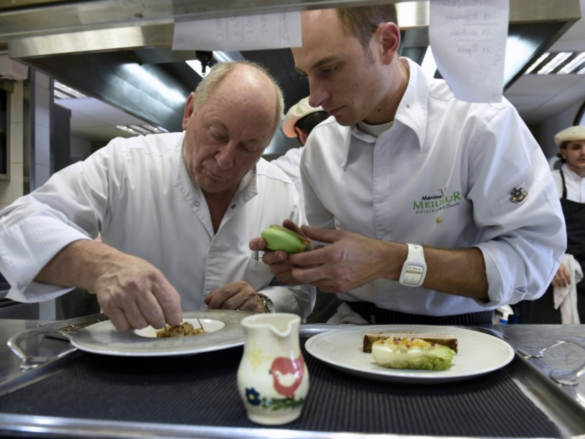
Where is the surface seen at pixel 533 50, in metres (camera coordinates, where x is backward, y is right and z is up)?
(-1.54, 0.74, 0.52)

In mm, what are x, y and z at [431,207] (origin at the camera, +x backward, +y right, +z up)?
(-1409, 389, 33)

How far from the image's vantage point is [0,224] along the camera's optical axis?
124cm

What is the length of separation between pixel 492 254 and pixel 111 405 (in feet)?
3.09

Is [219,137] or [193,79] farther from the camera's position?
[193,79]

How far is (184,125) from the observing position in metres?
1.73

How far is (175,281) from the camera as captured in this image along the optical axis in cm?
169

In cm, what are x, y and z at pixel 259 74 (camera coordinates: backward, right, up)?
(-170, -11, 49)

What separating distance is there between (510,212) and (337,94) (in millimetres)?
543

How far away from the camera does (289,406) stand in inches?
26.1

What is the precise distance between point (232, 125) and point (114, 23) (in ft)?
1.88

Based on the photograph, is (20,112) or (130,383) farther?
(20,112)

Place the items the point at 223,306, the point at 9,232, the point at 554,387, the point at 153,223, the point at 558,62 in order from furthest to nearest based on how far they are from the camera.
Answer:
1. the point at 558,62
2. the point at 153,223
3. the point at 223,306
4. the point at 9,232
5. the point at 554,387

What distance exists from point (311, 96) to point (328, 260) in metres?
0.48

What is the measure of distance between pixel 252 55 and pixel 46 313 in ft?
9.10

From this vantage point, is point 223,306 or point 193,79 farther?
point 193,79

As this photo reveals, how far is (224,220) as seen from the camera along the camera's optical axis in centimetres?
169

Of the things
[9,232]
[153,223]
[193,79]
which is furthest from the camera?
[193,79]

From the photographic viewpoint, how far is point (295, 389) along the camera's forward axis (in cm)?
66

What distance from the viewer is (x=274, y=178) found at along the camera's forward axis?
75.7 inches

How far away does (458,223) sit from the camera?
4.64ft

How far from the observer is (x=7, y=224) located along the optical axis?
121 cm

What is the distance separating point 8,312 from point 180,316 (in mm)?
3123
